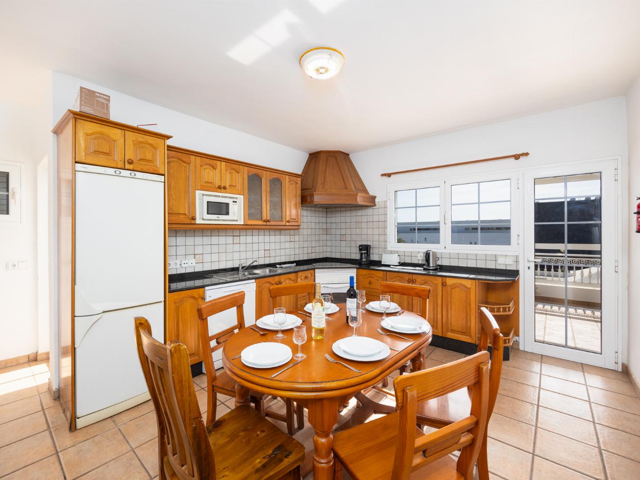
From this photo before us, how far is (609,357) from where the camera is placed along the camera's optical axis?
2.87 m

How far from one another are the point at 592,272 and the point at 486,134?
5.94 ft

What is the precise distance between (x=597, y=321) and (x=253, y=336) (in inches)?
134

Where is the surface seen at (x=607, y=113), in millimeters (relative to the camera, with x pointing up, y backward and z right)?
(1205, -2842, 2720)

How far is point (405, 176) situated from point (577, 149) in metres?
1.79

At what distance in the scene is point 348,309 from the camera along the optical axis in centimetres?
174

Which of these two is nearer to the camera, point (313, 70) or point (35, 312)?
point (313, 70)

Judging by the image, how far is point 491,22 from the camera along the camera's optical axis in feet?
5.86

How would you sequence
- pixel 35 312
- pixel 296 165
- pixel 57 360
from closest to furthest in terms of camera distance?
pixel 57 360
pixel 35 312
pixel 296 165

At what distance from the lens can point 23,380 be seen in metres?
2.62

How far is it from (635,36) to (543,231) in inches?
70.7

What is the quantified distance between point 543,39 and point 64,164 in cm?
340

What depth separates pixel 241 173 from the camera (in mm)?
3311

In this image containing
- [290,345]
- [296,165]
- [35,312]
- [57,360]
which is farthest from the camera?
[296,165]

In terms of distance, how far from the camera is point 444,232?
3829 millimetres

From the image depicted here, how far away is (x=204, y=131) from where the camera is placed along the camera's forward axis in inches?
129

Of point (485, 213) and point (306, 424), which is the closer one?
point (306, 424)

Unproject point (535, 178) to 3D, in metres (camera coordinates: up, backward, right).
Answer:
(0.66, -3.22, 2.32)

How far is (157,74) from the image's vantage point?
2.29m

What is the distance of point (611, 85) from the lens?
2.59m

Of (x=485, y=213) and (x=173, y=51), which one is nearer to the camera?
(x=173, y=51)

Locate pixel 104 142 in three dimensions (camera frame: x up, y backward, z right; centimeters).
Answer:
(68, -203, -150)

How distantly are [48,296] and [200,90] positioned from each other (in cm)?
233
